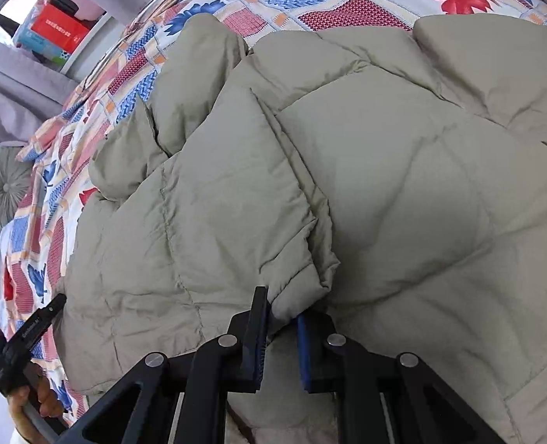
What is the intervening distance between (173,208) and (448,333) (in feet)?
0.536

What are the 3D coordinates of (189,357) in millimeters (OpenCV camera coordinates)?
(-30, 48, 72)

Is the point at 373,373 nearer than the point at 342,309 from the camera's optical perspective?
Yes

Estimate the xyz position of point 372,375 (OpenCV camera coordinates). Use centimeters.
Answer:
(3.0, 4.5, 5.6)

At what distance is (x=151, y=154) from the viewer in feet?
0.610

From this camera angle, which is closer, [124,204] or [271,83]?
[271,83]

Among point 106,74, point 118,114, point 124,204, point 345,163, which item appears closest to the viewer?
point 345,163

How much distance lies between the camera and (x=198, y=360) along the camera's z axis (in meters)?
0.065

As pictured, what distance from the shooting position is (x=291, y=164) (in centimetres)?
11.8

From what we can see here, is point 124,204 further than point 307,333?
Yes

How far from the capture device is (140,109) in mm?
191

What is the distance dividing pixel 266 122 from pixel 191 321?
0.388 feet

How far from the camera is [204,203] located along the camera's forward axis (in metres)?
0.132

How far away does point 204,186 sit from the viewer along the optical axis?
135mm

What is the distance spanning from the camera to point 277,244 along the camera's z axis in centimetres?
10.8

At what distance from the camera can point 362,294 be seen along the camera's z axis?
94 millimetres

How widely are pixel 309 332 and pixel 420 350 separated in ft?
0.154

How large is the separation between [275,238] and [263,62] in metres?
0.130

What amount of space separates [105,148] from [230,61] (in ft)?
0.512

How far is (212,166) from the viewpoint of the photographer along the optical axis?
0.134 m

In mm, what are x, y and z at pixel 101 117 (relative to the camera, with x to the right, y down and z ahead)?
(-311, -194, 322)

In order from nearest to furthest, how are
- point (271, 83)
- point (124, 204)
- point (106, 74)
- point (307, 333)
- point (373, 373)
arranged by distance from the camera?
point (373, 373) → point (307, 333) → point (271, 83) → point (124, 204) → point (106, 74)
